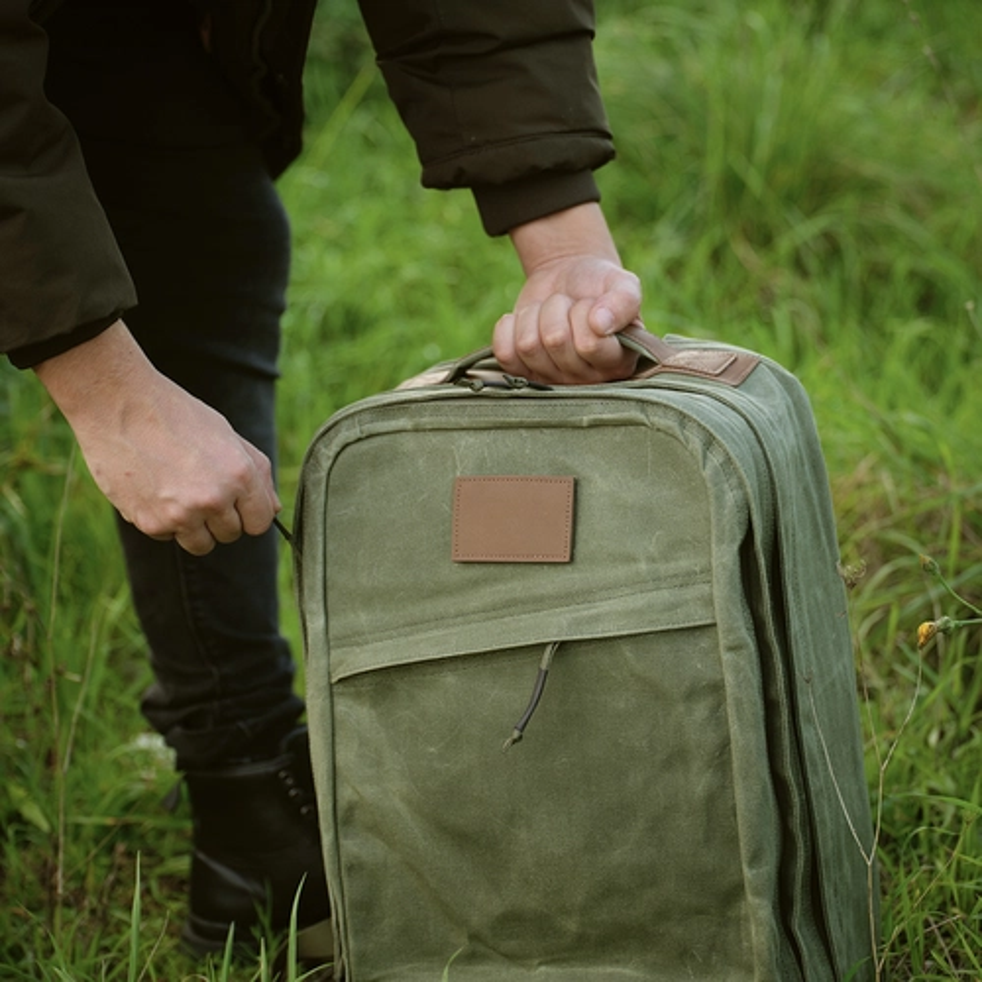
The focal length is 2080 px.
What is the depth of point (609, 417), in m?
1.358
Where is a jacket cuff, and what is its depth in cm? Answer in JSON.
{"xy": [533, 199], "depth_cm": 151.9}
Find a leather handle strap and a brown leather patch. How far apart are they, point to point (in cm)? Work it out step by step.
Leather handle strap: at (625, 338), depth ≈ 142.8 cm
Brown leather patch: at (513, 519), depth ≈ 137.8 cm
Difference in the image plane ≈ 14.6 cm
Depth difference = 142.8 − 137.8 = 5.0 cm
Straight-line distance = √(difference in the image plane² + depth difference²) = √(14.6² + 5.0²) = 15.4 cm
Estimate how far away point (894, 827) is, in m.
1.654
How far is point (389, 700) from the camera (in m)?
1.430
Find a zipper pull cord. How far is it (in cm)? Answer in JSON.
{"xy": [535, 696], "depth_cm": 136.4}
